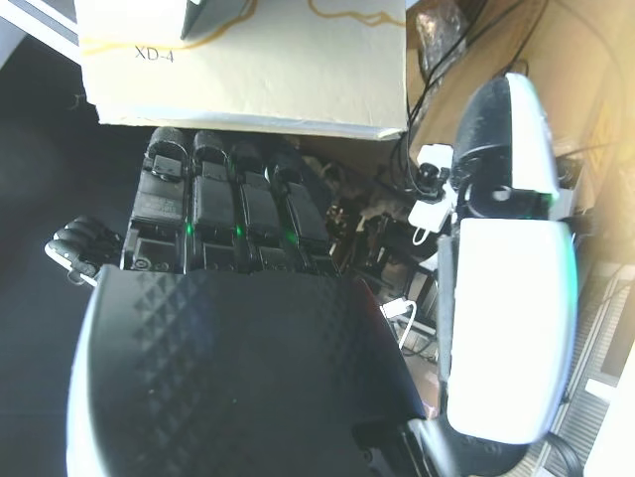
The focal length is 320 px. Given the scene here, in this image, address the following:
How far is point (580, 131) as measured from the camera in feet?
1.349

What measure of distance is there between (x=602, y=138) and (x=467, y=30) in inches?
13.69

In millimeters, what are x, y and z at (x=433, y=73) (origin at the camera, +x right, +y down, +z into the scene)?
(250, -399, 673)

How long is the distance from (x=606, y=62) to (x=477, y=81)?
0.194 metres

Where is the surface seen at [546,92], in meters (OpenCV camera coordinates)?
(0.340, -0.243, 0.449)

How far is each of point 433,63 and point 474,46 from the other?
0.090m

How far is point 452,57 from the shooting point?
0.636 meters

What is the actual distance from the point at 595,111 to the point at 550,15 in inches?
7.64

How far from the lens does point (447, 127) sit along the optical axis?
595 mm

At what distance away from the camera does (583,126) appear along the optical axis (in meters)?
0.411

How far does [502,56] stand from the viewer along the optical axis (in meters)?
0.526

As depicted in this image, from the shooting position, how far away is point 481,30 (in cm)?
58.6

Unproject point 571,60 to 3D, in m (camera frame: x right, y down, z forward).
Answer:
(0.375, -0.291, 0.439)

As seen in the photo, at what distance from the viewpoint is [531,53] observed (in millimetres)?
480

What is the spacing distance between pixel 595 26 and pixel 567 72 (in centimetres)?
8.5

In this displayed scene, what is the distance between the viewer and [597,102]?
41.8 centimetres

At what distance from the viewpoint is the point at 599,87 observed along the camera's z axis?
41.4 cm

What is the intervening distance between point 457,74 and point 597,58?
0.246 m
